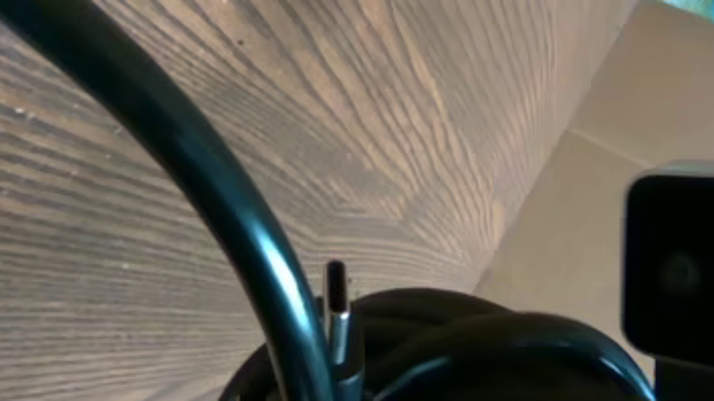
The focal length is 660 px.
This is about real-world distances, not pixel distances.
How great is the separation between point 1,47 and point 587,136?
888 mm

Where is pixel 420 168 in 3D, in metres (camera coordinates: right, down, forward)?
(0.036, -0.019, 0.379)

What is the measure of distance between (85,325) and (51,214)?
0.045 m

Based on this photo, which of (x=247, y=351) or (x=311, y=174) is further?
(x=247, y=351)

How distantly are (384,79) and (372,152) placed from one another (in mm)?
40

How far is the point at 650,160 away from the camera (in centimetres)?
88.4

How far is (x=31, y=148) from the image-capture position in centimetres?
13.1

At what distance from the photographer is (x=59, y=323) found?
0.544 feet

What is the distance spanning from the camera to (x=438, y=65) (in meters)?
0.319

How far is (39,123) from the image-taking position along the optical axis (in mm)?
129

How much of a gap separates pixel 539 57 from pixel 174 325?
39.1 centimetres

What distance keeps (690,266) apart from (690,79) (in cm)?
85.0

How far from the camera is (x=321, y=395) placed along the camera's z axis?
0.250 ft

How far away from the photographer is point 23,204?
0.447 ft

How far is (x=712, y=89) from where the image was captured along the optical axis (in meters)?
0.872

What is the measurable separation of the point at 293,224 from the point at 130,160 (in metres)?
0.111

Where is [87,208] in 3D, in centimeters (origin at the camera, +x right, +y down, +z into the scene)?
(-6.4, 0.2, 15.4)

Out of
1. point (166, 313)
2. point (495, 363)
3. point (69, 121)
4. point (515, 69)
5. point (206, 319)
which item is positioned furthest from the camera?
point (515, 69)

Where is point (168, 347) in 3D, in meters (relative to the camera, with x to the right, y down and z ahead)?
(-0.065, 0.051, 0.223)

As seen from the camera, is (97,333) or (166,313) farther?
(166,313)

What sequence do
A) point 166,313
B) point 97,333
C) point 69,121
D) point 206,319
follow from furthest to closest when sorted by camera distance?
point 206,319 > point 166,313 > point 97,333 > point 69,121

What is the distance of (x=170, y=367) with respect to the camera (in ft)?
0.763

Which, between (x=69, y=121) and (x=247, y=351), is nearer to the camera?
(x=69, y=121)
